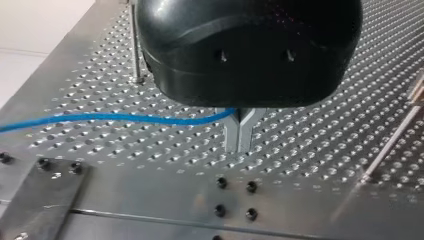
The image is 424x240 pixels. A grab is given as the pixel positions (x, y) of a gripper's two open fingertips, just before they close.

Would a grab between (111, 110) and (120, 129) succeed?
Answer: Yes

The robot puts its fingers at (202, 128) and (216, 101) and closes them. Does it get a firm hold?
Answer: No

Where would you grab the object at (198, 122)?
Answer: [[141, 131], [154, 114]]

